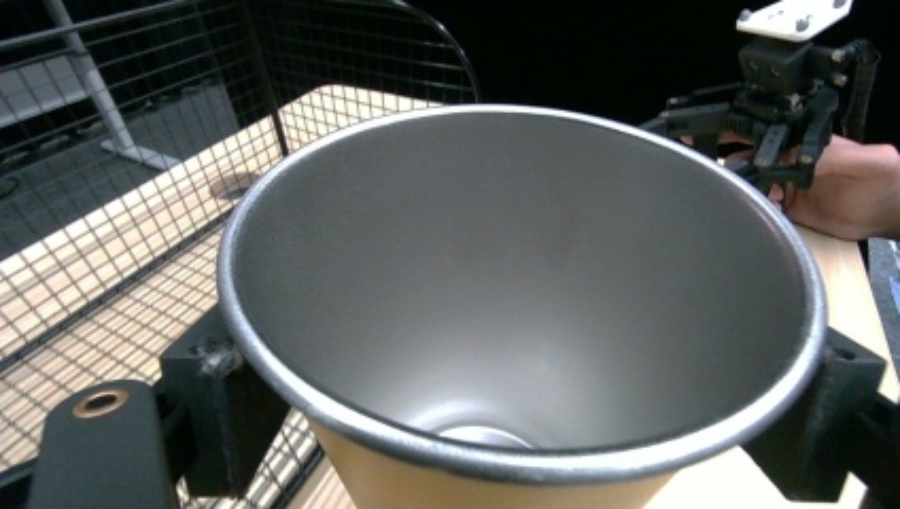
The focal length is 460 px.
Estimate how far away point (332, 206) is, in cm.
8.6
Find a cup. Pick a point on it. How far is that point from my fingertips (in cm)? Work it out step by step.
Where the fingertips would meet: at (489, 285), depth ≈ 11.4 cm
Cup: at (521, 308), depth ≈ 11.7 cm
Ahead = object depth − fingertip depth = 11.7 − 11.4 = 0.3 cm
Right of the fingertips ≈ 0.8 cm
Down from the fingertips ≈ 0.6 cm
Distance = √(ahead² + right² + down²) = √(0.3² + 0.8² + 0.6²) = 1.0 cm
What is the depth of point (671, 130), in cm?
36.0
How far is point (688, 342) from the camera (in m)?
0.080
